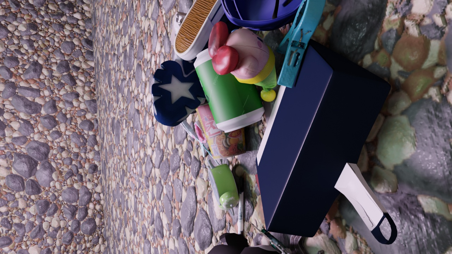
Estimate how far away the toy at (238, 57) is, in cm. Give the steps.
Edge pixels: (208, 39), (276, 79)
True span ≈ 12.0 cm
Apparent span = √((276 - 208)² + (79 - 39)²) = 79 px
Focal length ≈ 320 px
Distance = focal length · true span / apparent span = 320 · 12.0 / 79 = 48.6 cm
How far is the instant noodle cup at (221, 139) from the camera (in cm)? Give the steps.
Edge pixels: (207, 103), (226, 157)
True span ≈ 11.5 cm
Apparent span = √((226 - 207)² + (157 - 103)²) = 57 px
Distance = focal length · true span / apparent span = 320 · 11.5 / 57 = 64.6 cm
